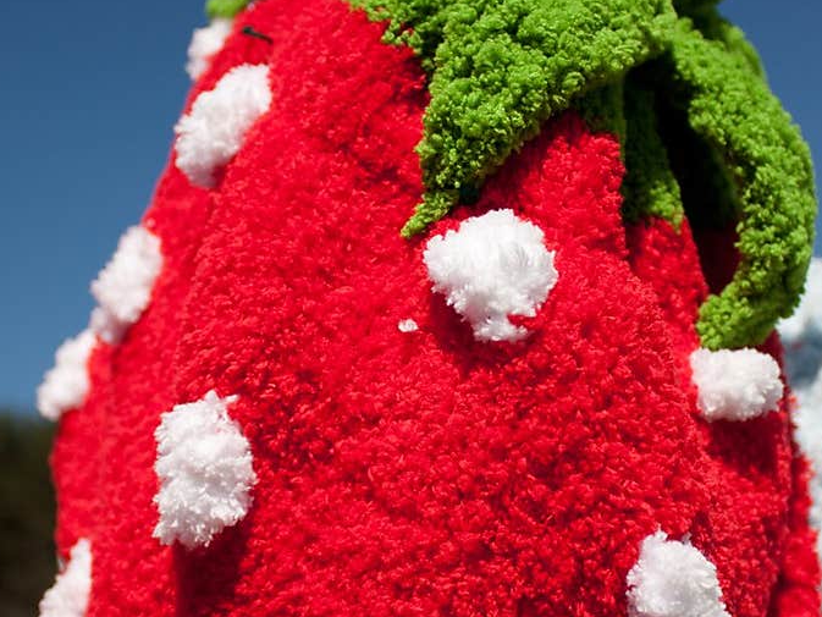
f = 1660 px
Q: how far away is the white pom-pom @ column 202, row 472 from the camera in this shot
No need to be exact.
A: 36 centimeters
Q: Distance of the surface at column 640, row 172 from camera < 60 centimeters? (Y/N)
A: Y
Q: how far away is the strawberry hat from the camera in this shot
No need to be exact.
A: 35 centimeters
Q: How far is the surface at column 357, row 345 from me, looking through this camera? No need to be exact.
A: 37 centimeters
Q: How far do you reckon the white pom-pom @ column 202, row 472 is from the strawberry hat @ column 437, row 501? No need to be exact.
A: 5 centimeters
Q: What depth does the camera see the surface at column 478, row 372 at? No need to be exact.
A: 35 centimeters
